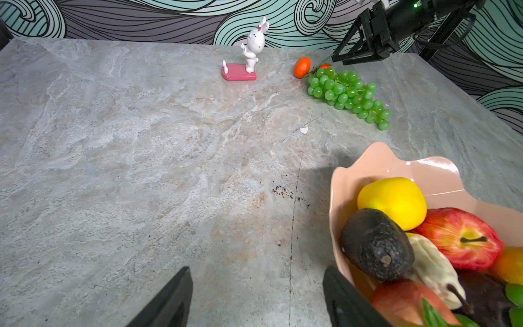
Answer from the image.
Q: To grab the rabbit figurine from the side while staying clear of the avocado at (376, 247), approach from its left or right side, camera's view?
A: Left
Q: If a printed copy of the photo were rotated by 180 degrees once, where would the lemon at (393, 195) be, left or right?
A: Left
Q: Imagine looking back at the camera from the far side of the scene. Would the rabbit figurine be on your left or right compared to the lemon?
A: Right
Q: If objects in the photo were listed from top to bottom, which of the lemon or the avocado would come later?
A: The avocado
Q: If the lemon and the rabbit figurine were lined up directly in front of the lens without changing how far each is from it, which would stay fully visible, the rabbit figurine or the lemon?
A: The lemon
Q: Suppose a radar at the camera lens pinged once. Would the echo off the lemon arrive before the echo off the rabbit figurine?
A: Yes
